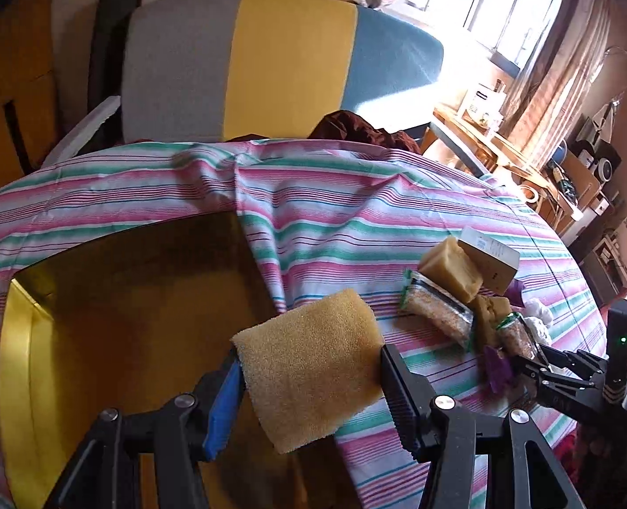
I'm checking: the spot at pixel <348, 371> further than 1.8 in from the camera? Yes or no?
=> yes
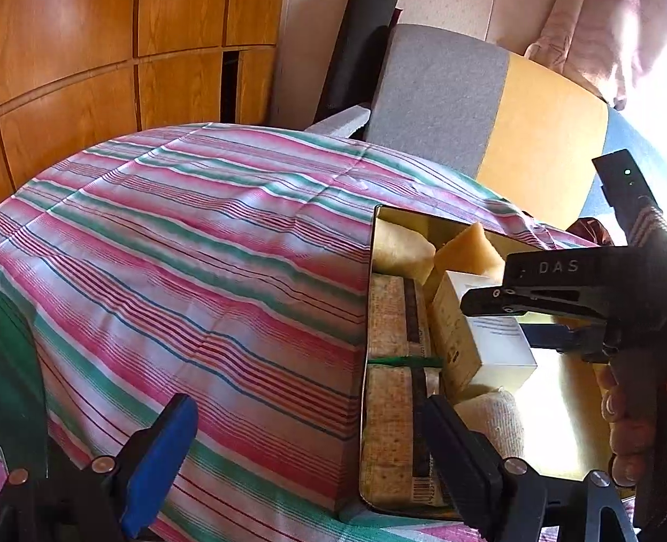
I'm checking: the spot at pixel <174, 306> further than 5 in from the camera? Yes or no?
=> yes
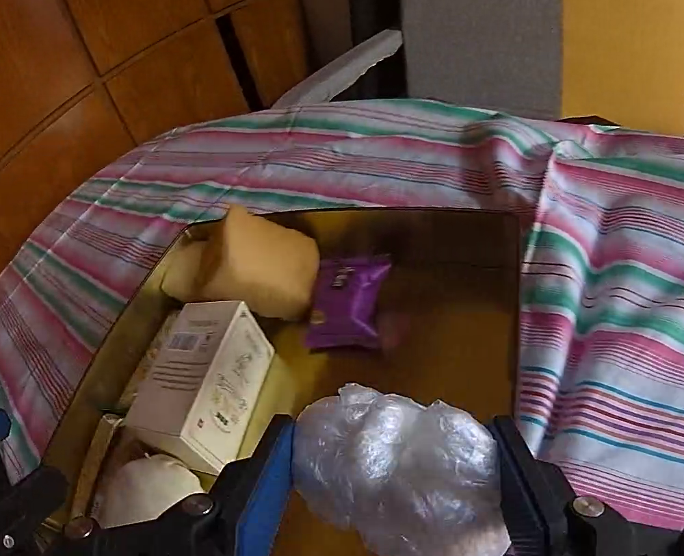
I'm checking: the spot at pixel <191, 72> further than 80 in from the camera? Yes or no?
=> no
